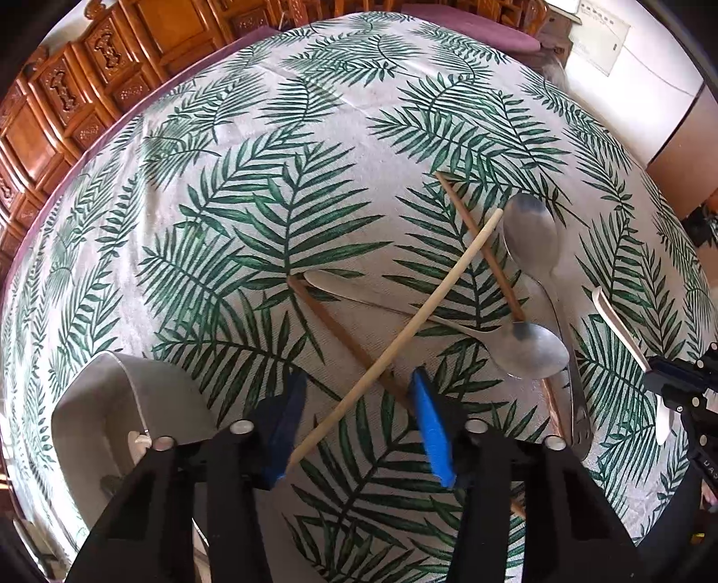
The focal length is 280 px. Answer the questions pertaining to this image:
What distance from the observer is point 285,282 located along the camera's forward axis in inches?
5.84

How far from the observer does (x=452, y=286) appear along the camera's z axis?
141 mm

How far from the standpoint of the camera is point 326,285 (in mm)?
146

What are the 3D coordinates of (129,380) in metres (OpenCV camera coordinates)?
(-0.096, 0.032, 0.083)

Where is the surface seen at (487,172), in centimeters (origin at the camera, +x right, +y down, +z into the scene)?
(8.9, -9.3, 16.2)

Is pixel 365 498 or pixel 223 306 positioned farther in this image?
pixel 223 306

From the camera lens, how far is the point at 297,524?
0.110m

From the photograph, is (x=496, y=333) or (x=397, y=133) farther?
(x=397, y=133)

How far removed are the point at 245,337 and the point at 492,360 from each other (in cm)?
13.1

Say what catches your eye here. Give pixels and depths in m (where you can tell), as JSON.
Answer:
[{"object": "pale chopstick", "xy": [404, 332], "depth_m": 0.136}, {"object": "dark chopstick", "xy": [350, 341], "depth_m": 0.137}, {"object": "small metal spoon", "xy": [534, 350], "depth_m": 0.127}, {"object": "grey tray", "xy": [112, 404]}, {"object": "large metal spoon", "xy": [532, 233], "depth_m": 0.134}]

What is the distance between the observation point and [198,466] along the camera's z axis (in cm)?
6.2

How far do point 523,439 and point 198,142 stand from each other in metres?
0.342

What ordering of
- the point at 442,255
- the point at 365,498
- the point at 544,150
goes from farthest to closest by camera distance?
the point at 544,150
the point at 442,255
the point at 365,498

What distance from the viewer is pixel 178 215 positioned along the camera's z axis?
6.77 inches

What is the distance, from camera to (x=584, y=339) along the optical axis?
0.126 meters

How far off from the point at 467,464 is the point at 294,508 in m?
0.101

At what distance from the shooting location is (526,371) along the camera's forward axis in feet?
0.407

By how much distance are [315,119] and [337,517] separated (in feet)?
0.900
